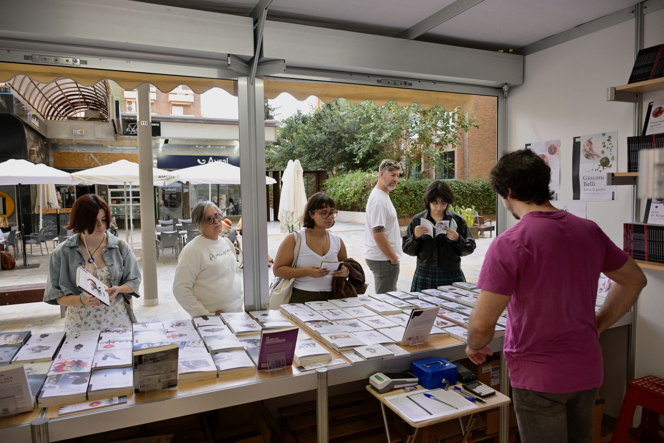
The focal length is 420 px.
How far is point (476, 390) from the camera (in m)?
1.989
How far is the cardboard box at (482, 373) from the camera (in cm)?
250.4
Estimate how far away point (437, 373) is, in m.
2.055
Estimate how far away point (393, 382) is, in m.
2.008
